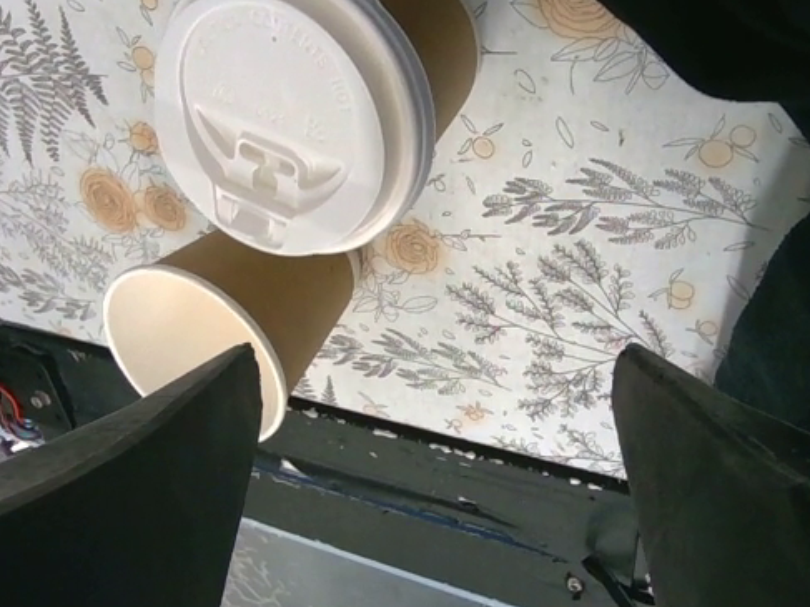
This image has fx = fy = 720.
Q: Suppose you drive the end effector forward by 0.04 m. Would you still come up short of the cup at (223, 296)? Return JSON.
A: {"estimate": true}
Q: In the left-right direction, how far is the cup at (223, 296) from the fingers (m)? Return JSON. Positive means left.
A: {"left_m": 0.078}
